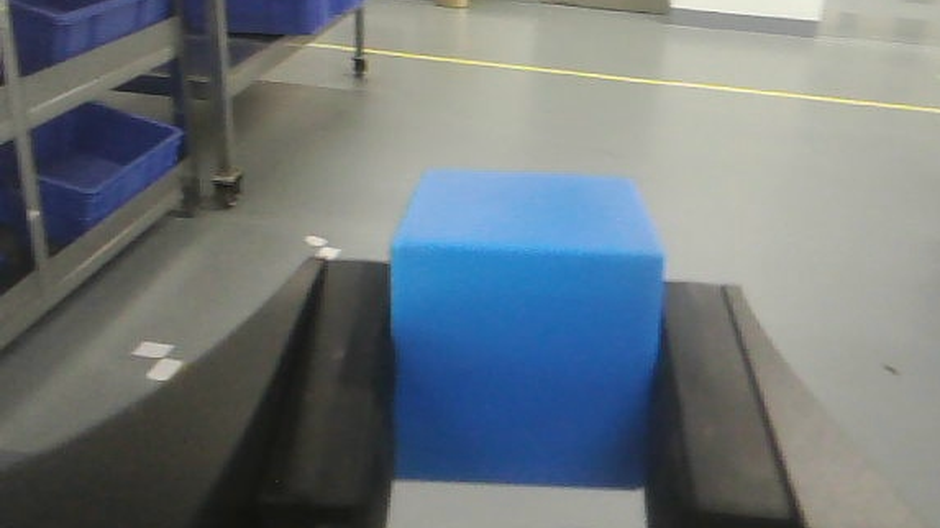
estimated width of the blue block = 0.032 m
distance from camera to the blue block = 0.095 m
